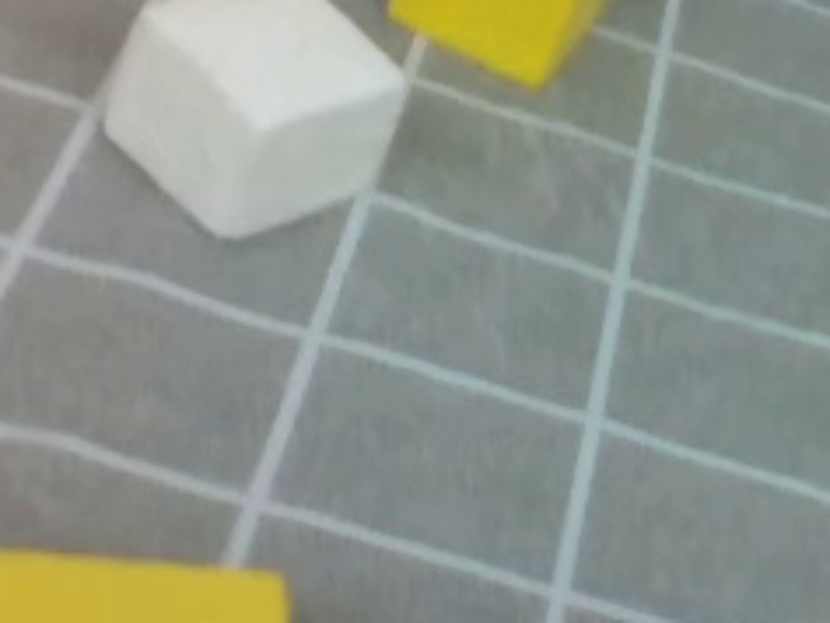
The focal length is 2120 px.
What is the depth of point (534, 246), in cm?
39.4
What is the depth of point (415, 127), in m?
0.41
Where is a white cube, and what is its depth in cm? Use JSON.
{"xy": [253, 96], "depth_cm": 35.0}
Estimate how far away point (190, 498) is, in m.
0.32
